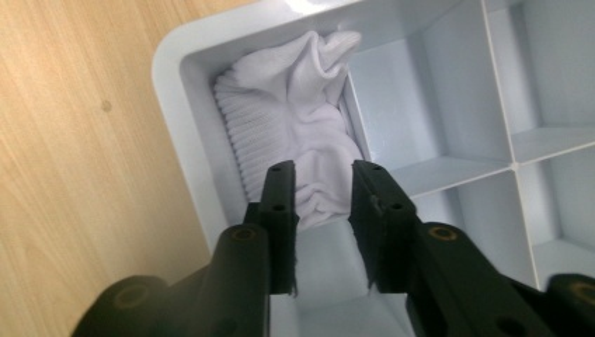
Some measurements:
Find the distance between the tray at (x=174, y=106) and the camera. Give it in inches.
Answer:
3.8
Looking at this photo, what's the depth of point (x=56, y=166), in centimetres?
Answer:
17.8
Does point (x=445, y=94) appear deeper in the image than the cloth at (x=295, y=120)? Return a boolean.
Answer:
True
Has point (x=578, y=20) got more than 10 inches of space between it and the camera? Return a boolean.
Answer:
False
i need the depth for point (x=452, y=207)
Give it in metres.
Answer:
0.188
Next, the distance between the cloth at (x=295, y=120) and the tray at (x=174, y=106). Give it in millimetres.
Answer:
61
